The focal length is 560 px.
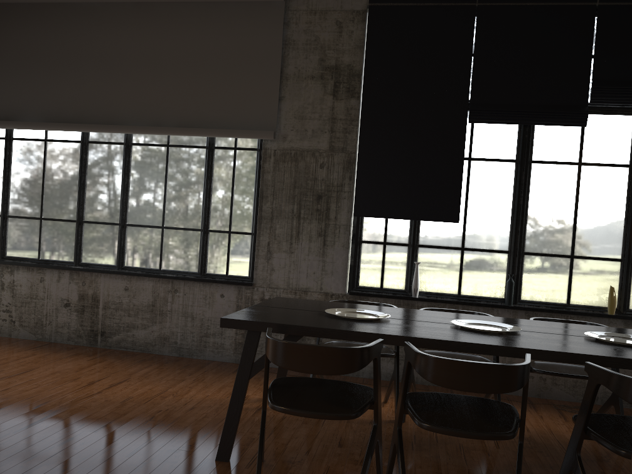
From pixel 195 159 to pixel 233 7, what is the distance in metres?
1.88

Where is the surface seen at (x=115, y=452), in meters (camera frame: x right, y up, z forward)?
(-1.41, -1.51, 3.86)

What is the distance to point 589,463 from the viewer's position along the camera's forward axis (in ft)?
14.1

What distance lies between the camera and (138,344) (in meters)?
7.00

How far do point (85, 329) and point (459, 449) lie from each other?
16.3ft

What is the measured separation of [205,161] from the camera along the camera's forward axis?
6.97 m

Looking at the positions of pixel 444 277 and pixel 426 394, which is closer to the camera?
pixel 426 394

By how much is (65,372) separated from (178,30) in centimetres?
421

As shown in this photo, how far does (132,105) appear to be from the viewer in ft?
23.0

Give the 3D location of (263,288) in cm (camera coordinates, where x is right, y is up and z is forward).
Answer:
(-63, -62, 673)

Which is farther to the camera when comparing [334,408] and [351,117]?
[351,117]

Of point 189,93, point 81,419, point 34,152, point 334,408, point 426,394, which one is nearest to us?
point 334,408

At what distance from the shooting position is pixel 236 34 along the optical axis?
6.77 metres

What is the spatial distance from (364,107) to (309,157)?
87 centimetres

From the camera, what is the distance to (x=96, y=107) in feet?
23.3

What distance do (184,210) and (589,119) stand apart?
4.86 metres

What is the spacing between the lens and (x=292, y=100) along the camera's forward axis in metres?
6.70

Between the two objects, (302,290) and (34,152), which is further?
(34,152)

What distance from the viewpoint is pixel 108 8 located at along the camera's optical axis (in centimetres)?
708

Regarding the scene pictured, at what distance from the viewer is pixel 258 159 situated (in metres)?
6.83

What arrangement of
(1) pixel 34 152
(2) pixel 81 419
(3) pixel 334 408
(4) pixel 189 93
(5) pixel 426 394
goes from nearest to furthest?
(3) pixel 334 408
(5) pixel 426 394
(2) pixel 81 419
(4) pixel 189 93
(1) pixel 34 152

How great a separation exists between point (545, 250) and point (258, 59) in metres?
4.01

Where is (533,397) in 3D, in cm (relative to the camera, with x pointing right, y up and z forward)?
(242, -179, 616)
